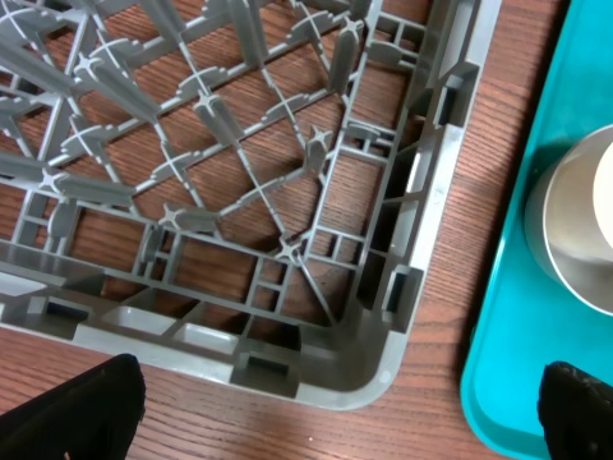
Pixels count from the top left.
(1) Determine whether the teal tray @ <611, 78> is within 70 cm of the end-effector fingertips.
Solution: yes
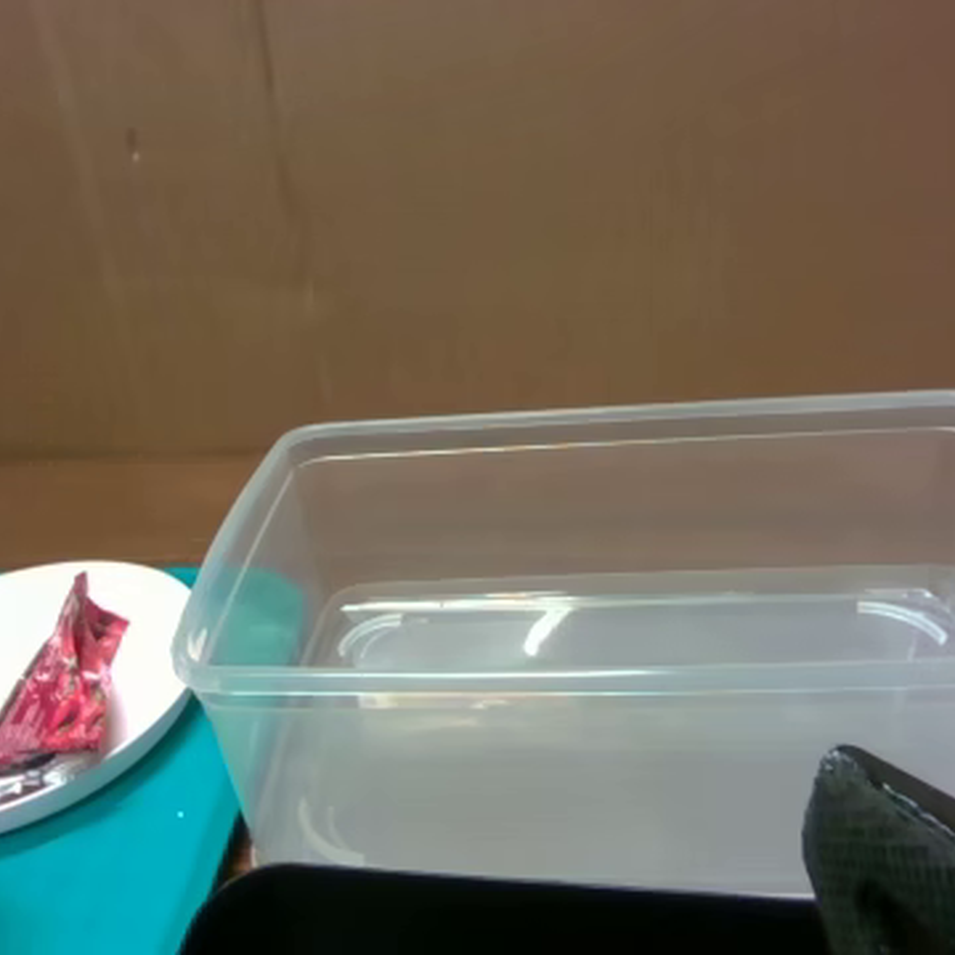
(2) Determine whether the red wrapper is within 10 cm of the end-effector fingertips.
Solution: no
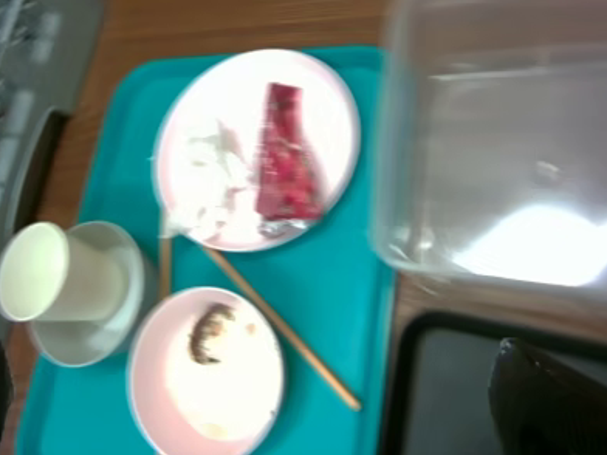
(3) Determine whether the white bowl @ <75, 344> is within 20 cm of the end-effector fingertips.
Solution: no
